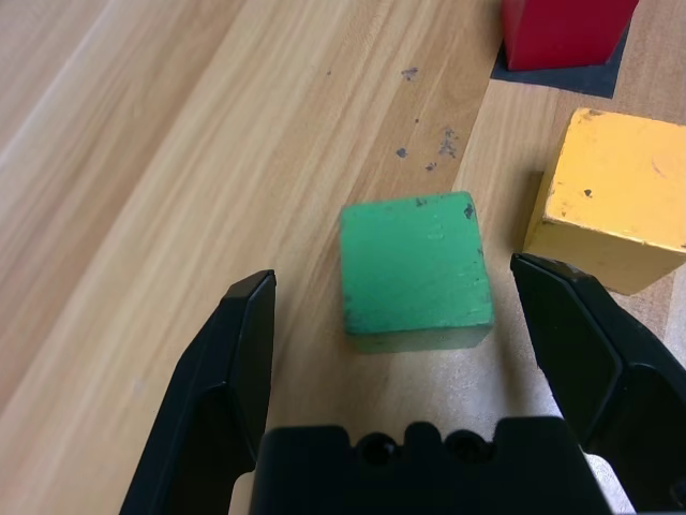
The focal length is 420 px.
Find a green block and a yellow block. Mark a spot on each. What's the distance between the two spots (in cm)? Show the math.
Green block: pixel (413, 270), depth ≈ 12.2 cm
Yellow block: pixel (608, 217), depth ≈ 11.9 cm
Difference in the image plane ≈ 5.7 cm
Depth difference = 12.2 - 11.9 = 0.3 cm
Distance = √(difference in the image plane² + depth difference²) = √(5.7² + 0.3²) = 5.7 cm
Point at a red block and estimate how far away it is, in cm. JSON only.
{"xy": [549, 32], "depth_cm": 16.3}
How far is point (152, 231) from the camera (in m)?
0.183
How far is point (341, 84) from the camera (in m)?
0.197
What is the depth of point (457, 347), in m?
0.143
